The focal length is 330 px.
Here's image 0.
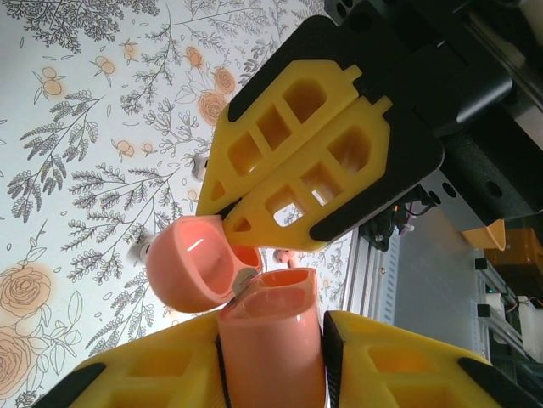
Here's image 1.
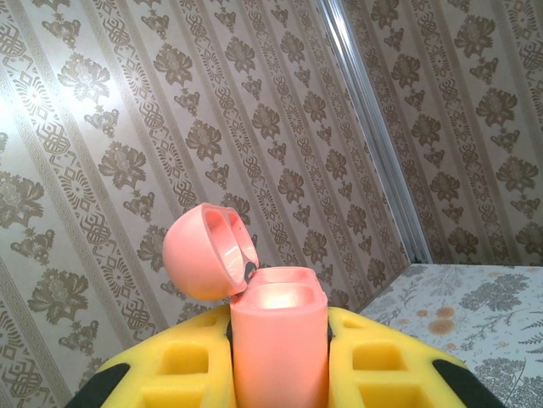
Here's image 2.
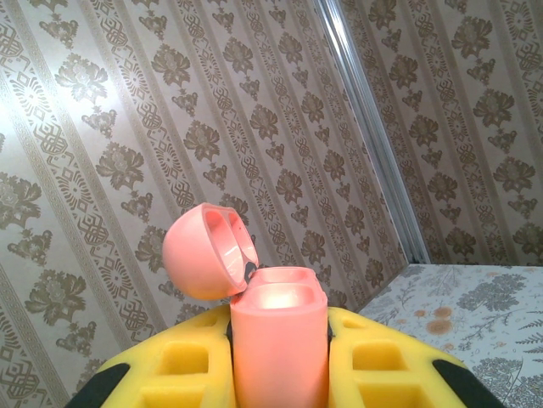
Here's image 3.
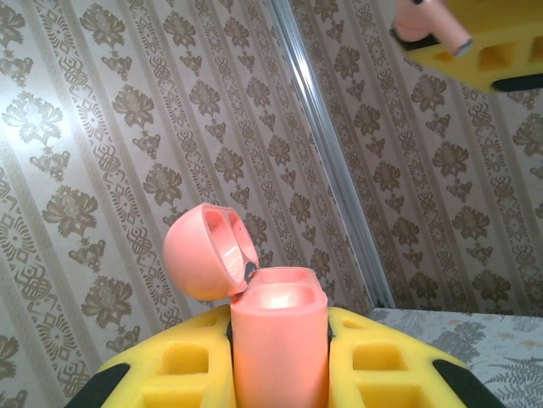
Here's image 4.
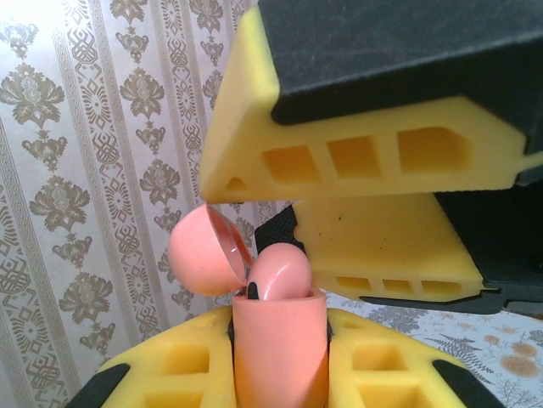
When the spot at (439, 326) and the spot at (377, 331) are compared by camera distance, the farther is the spot at (439, 326).
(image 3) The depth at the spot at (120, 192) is 50.5 cm.
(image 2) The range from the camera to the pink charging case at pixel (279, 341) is 6.5 cm.
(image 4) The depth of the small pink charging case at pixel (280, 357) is 6.4 cm.
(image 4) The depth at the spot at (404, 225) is 9.3 cm.
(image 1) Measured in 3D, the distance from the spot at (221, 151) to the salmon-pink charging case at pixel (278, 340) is 54.8 cm.
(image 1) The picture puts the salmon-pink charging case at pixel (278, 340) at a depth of 6.4 cm.
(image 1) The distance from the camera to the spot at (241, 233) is 9.8 cm.
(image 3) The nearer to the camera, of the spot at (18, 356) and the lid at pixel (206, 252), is the lid at pixel (206, 252).
